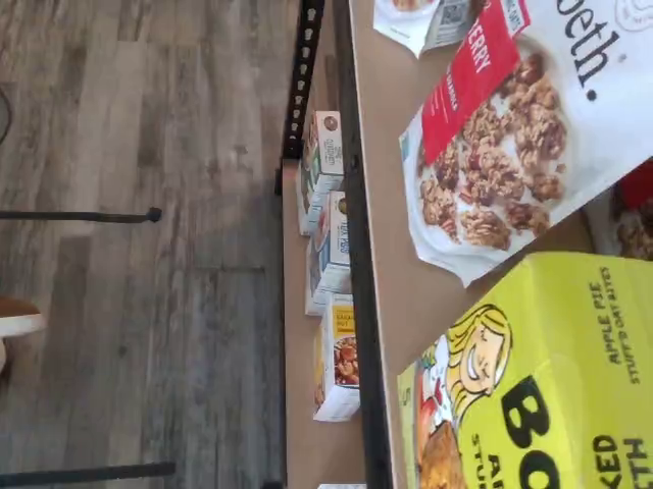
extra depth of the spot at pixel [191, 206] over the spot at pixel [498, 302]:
98.6 centimeters.
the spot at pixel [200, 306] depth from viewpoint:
112.0 centimeters.
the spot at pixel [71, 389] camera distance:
101.6 centimeters.
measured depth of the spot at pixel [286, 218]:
114.5 centimeters.
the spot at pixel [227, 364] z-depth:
107.6 centimeters.
